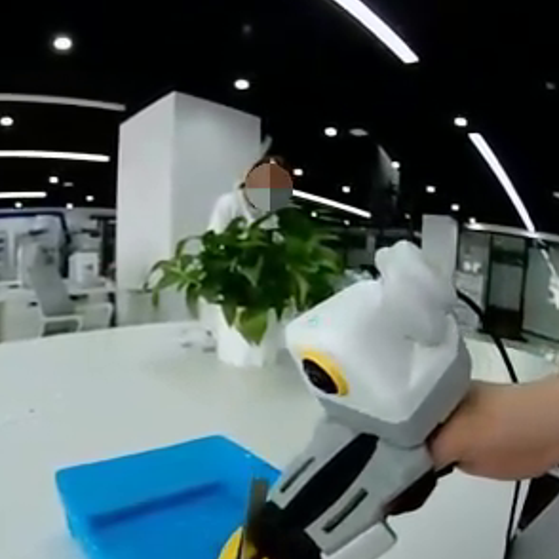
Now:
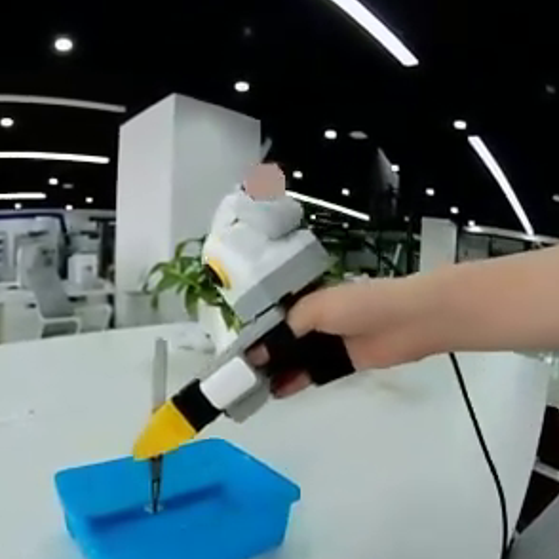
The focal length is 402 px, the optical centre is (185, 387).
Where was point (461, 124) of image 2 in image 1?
[461, 121]
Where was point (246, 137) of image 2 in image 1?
[246, 135]
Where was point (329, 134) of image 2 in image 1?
[329, 131]
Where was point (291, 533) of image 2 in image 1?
hidden
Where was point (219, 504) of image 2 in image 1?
[219, 502]
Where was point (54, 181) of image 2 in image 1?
[54, 180]
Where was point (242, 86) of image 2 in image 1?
[242, 84]
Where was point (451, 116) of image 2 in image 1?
[452, 113]
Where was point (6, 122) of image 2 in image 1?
[6, 121]
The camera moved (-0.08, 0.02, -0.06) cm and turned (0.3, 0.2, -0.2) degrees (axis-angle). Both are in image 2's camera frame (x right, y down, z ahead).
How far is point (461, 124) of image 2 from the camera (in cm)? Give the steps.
Same point in image 1: (461, 121)
Lens distortion: too large to triangulate
Depth ≈ 217.4 cm
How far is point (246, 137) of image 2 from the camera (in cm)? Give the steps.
Same point in image 1: (246, 135)
Lens distortion: too large to triangulate
Depth ≈ 300.1 cm
